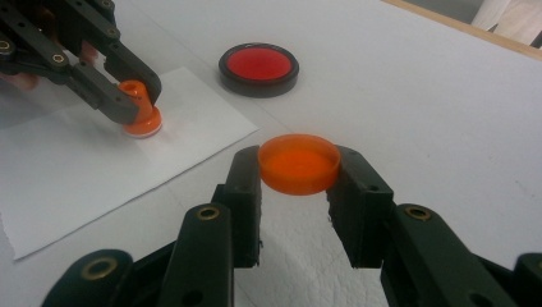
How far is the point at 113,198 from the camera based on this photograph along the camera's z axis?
0.155 meters

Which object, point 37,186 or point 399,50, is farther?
point 399,50

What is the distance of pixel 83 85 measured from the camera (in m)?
0.159

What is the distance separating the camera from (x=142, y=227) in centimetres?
14.5

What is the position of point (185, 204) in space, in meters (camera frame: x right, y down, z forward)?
(-0.047, 0.029, 0.156)

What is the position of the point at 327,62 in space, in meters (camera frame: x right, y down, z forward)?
(0.056, -0.089, 0.271)

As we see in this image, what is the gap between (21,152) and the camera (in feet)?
0.568

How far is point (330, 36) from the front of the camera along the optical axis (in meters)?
0.310

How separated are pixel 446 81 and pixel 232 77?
0.660ft

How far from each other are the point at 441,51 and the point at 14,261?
15.17 inches

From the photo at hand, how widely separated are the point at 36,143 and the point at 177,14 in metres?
0.218

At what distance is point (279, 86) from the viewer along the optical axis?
221mm

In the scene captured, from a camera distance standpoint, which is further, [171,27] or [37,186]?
[171,27]

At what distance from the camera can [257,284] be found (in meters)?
0.130

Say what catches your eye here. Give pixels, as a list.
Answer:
- shallow orange round cap (299,164)

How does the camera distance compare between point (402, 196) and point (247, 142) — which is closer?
point (402, 196)

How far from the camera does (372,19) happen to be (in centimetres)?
34.8

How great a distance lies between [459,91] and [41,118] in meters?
0.339
